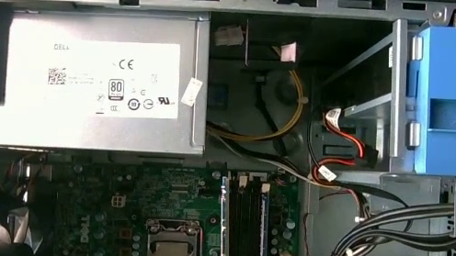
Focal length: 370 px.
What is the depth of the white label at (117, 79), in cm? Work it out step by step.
Actual size ~ 7.8 cm
Edge pixels: (42, 76), (179, 82)
Apparent size = sqrt((179 - 42)**2 + (82 - 76)**2) = 137 px
Distance from the camera = focal length * actual size / apparent size = 370 * 7.8 / 137 = 21.1 cm
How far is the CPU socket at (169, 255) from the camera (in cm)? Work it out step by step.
Actual size ~ 4.6 cm
Edge pixels: (147, 255), (197, 255)
Apparent size = 197 - 147 = 50 px
Distance from the camera = focal length * actual size / apparent size = 370 * 4.6 / 50 = 34.0 cm
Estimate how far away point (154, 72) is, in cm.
20.6
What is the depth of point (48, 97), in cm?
20.5
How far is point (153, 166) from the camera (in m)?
0.349
